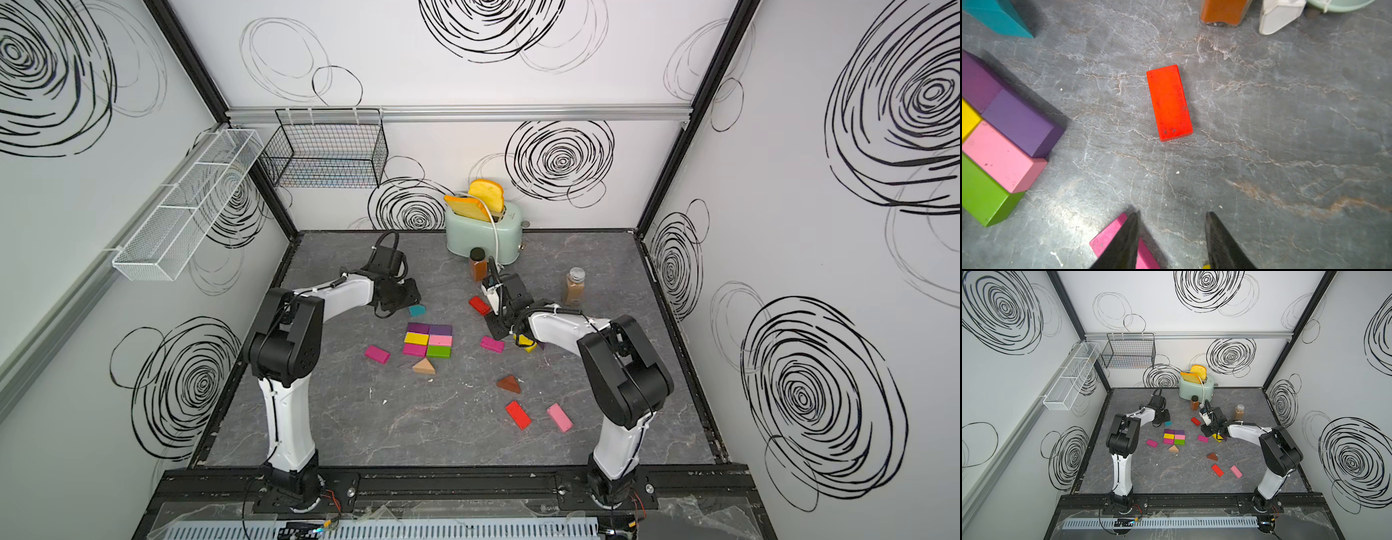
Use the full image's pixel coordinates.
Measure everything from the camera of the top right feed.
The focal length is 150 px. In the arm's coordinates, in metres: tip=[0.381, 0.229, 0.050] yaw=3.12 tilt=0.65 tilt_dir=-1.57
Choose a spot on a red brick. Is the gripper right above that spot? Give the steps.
Red brick: pixel (1169, 102)
Spot straight below the gripper: (1174, 204)
Offset right in the image ~ -0.005 m
Offset up in the image ~ 0.082 m
Image right, in the arm's axes = (cos(yaw), sin(yaw)) = (cos(3.12), sin(3.12)) = (-1.000, 0.022)
Image up, in the arm's axes = (-sin(yaw), cos(yaw)) = (-0.022, -1.000)
Move = offset right * image right + offset up * image up = -0.005 * (-1.000, 0.022) + 0.082 * (-0.022, -1.000) = (0.003, -0.082) m
Goal = tip + move = (0.381, 0.229) + (0.003, -0.082) = (0.384, 0.147) m
Length of the move = sqrt(0.003**2 + (-0.082)**2) = 0.082 m
Lined up (within 0.02 m)? 0.082 >= 0.02, so no
